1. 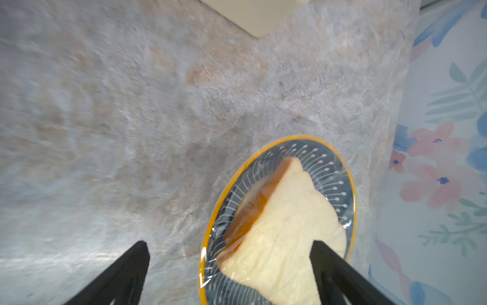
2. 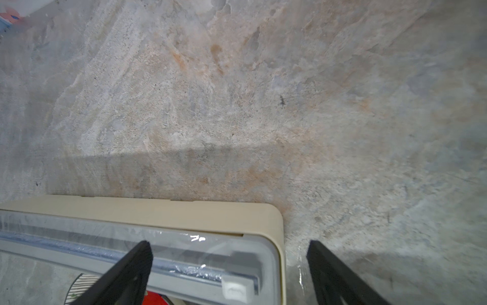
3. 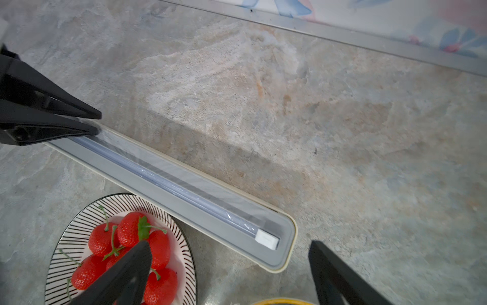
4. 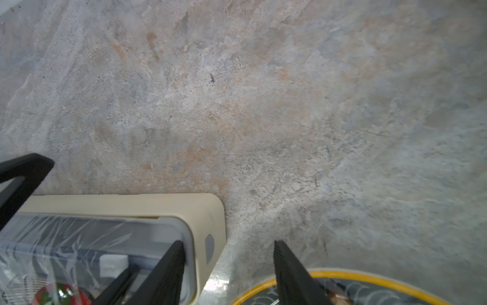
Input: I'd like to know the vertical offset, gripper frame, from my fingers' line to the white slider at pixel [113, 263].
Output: Go 1.5 centimetres down.
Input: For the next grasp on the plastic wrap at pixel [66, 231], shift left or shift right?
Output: Left, that's it.
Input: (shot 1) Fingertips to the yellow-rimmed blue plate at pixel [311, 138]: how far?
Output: My estimate: 13.6 centimetres.
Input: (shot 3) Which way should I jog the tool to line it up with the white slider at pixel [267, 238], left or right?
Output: Should be right.
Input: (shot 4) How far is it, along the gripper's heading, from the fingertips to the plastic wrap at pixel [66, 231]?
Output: 2.0 centimetres along the approach axis.
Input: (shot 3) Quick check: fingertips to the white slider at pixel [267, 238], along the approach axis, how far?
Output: Looks like 4.8 centimetres.
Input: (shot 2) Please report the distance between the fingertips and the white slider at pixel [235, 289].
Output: Looks like 2.6 centimetres.
